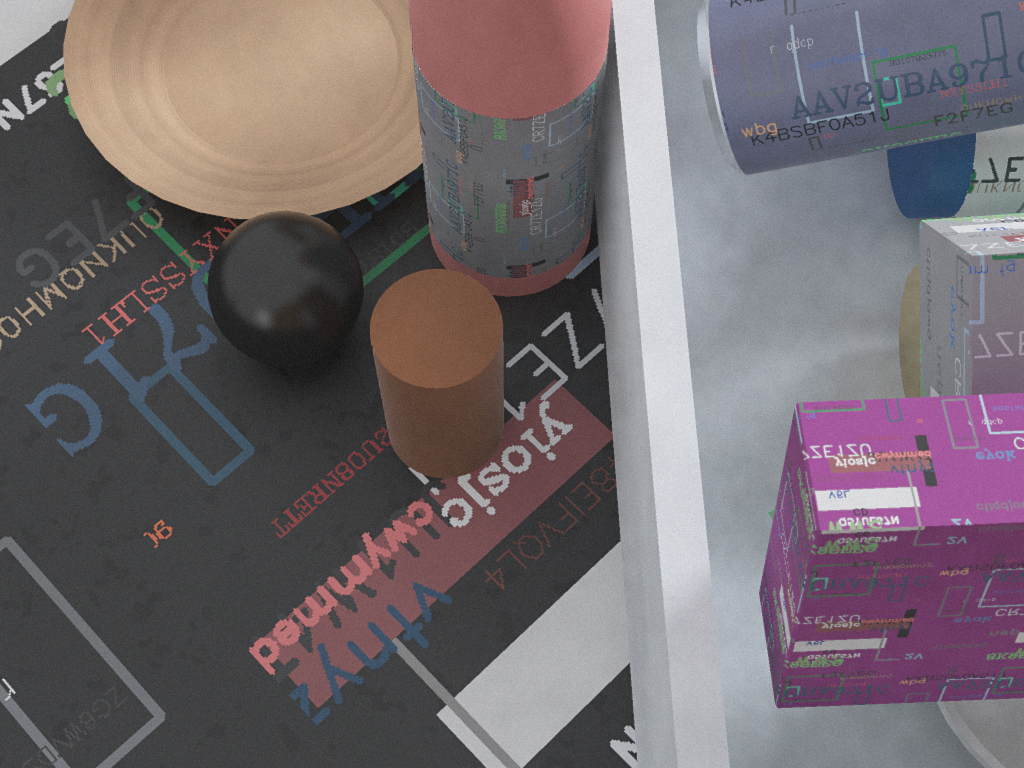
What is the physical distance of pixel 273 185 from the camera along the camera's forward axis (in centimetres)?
61.3

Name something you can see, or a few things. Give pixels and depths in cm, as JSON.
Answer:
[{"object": "ball", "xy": [285, 288], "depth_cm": 54.7}]

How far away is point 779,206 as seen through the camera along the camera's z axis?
0.619 m

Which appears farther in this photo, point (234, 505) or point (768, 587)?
point (234, 505)

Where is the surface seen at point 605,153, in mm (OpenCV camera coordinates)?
(34, -83, 566)

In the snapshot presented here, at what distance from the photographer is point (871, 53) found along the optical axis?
0.507 m

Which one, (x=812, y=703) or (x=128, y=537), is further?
(x=128, y=537)

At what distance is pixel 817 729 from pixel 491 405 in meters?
0.157

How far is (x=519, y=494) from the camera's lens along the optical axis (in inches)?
22.55

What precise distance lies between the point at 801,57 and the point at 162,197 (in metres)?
0.246

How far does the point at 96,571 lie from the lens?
0.561 metres

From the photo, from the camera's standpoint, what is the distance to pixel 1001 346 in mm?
441

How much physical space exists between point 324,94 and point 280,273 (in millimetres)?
122

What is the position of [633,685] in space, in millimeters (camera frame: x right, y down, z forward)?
(42, 103, 537)

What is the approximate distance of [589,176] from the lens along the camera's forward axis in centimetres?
55.9

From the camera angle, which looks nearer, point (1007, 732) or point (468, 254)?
point (1007, 732)

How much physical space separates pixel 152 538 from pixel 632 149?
22.4 cm

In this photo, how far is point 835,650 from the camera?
422 mm
